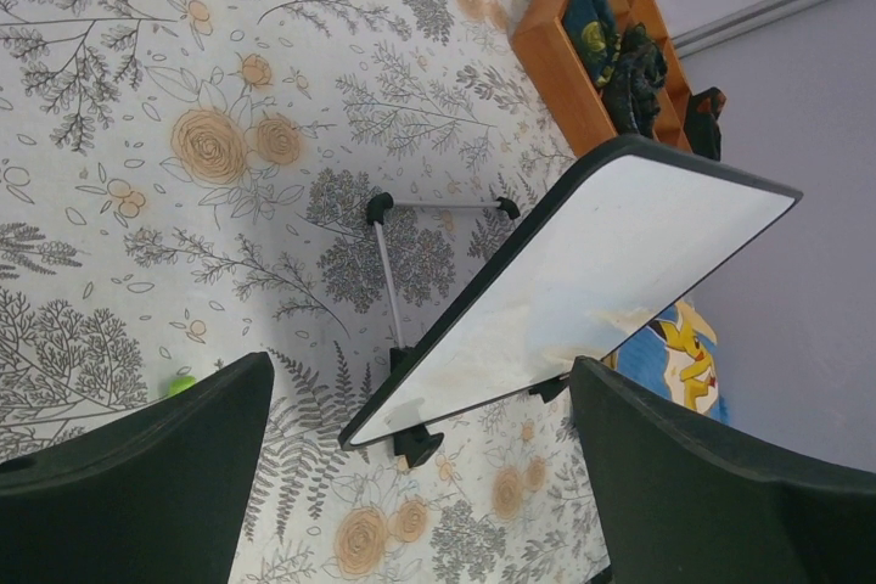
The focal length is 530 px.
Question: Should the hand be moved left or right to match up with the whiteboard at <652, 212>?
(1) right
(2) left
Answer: 1

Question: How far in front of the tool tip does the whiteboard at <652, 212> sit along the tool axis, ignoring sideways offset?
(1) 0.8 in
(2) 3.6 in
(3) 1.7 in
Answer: 2

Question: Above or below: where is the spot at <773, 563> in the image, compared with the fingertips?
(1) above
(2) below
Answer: 2

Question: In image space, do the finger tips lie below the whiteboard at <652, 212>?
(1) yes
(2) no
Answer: 1

